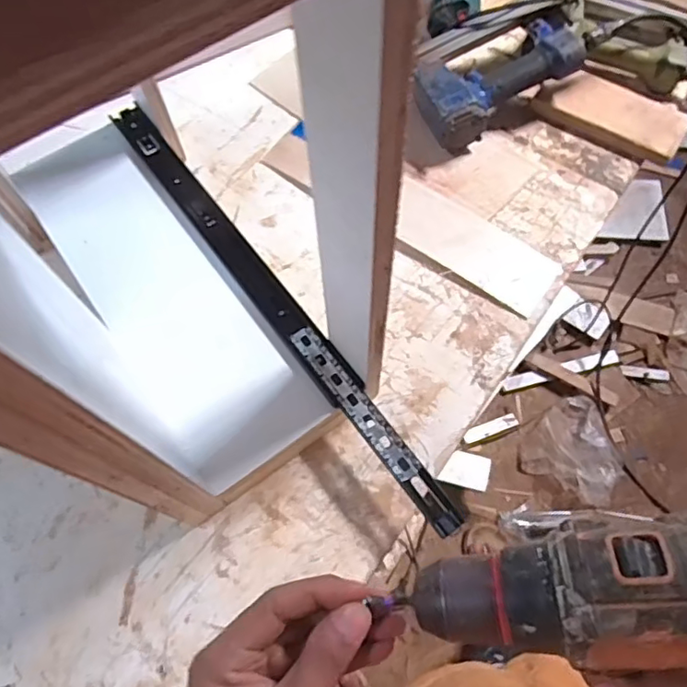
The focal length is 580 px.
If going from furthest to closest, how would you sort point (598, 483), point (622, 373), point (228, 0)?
point (622, 373) → point (598, 483) → point (228, 0)

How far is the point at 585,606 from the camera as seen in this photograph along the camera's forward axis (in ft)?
0.777

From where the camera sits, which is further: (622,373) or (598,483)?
(622,373)

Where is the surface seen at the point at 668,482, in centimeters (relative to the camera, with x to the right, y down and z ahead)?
(73.1, 31.2, 129.6)

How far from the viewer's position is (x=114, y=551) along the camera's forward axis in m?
0.531

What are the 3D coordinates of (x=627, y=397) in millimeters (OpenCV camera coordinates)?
(676, 128, 1368)

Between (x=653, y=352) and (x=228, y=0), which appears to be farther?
(x=653, y=352)

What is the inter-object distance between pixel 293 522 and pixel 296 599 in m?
0.253

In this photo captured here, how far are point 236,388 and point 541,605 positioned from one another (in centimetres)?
36.0

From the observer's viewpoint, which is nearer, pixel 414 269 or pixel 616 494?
pixel 414 269

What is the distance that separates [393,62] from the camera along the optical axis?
0.216 m

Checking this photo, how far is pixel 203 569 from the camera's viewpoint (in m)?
0.527

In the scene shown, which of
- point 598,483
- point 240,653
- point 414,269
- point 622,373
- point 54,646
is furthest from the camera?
point 622,373

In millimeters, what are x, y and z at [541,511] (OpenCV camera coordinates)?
(445, 378, 1295)

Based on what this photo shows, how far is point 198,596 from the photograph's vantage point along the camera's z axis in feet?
1.695

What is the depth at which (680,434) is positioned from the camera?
1.350m

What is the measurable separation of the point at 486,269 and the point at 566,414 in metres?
0.834

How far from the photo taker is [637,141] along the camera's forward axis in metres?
0.693

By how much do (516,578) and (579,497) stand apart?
3.697 ft

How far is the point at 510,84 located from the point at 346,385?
43.2 centimetres

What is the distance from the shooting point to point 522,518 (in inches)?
50.68

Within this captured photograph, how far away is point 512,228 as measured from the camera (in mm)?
667

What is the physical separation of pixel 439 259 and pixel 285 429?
0.264 metres
